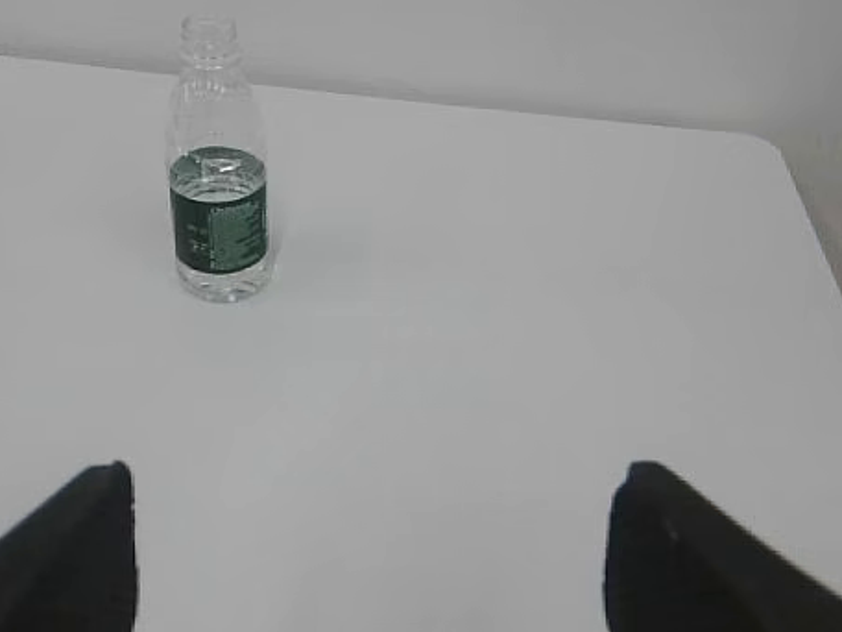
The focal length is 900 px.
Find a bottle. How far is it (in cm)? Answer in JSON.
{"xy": [216, 133], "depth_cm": 50.4}
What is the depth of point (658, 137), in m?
0.764
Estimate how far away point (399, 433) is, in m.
0.493
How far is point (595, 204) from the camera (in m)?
0.679
